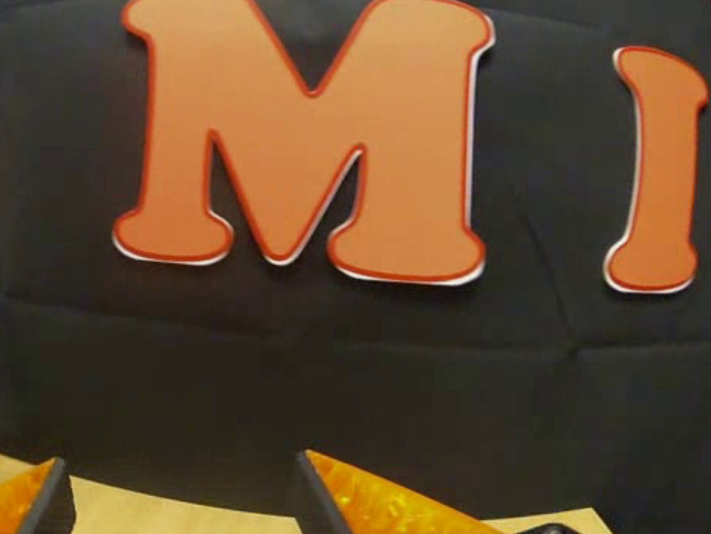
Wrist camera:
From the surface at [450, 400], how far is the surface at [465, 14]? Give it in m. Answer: 0.428 metres or so.
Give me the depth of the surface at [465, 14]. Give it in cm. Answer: It's 40.7 centimetres away.
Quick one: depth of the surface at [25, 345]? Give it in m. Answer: 0.456 metres or so.
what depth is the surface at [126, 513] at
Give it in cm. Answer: Somewhere near 48.6 centimetres.
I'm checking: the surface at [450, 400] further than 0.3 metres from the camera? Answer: yes
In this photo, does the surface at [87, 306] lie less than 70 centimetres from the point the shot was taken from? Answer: yes
